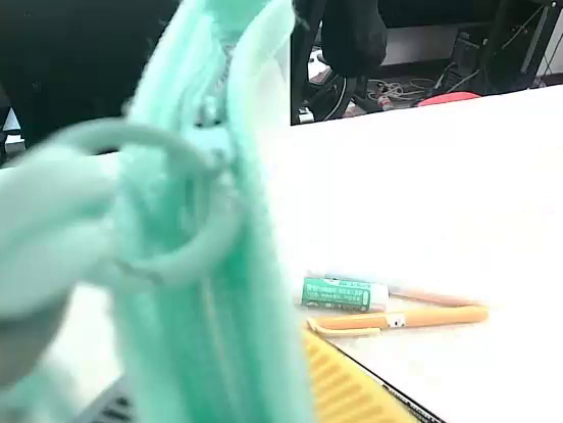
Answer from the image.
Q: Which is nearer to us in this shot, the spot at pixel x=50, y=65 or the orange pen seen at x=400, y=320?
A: orange pen seen at x=400, y=320
